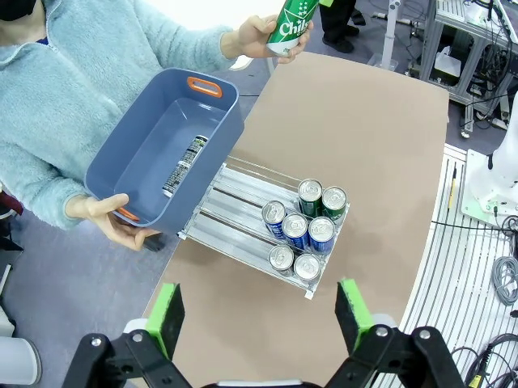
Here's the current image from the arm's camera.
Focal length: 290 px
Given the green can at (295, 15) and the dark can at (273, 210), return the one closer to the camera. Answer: The closer one is the green can.
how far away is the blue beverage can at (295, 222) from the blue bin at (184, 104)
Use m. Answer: The distance is about 0.34 m.
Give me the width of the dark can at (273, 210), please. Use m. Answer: 0.04 m wide.
